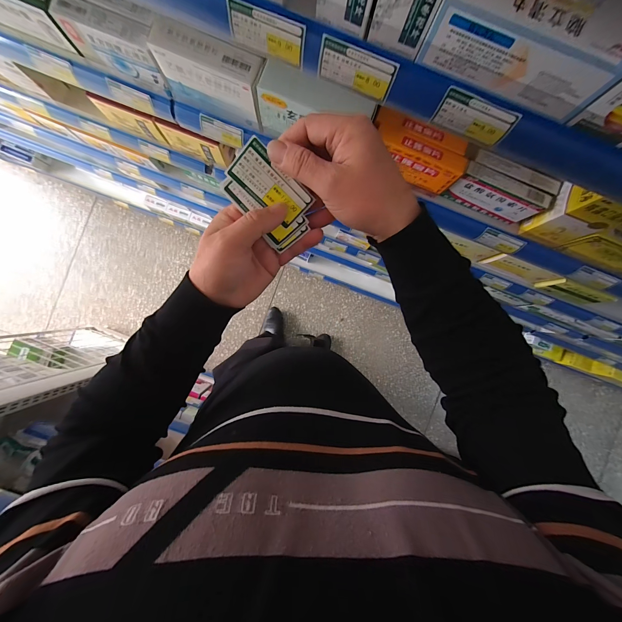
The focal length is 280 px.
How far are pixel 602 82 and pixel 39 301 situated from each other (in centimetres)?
186.1

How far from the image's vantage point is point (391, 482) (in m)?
0.196

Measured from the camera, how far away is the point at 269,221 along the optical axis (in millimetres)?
244

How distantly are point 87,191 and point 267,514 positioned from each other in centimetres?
172.7

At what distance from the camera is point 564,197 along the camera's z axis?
0.374 m

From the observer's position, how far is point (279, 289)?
4.476 ft

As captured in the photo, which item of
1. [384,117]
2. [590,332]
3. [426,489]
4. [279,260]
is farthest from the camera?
[590,332]

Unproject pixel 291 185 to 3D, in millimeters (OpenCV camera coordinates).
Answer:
(-17, -113, 249)

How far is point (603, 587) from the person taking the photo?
152 millimetres

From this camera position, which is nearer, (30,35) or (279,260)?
(279,260)

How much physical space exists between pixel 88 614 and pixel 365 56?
16.63 inches

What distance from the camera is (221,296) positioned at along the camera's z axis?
0.262 meters

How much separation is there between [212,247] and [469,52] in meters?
0.263

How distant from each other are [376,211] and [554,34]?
17.2cm

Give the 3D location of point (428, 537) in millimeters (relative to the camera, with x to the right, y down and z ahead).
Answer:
(70, 134, 164)

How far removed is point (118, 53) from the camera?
0.383 meters

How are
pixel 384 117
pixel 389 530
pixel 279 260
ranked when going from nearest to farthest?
pixel 389 530, pixel 279 260, pixel 384 117

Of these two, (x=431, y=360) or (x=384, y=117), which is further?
(x=384, y=117)

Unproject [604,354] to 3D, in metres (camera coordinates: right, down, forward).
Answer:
(1.142, 0.168, 1.075)

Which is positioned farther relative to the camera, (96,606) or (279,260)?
(279,260)

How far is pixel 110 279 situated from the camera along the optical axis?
1328mm

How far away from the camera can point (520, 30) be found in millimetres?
200

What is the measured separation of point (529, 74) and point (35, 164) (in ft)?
5.598
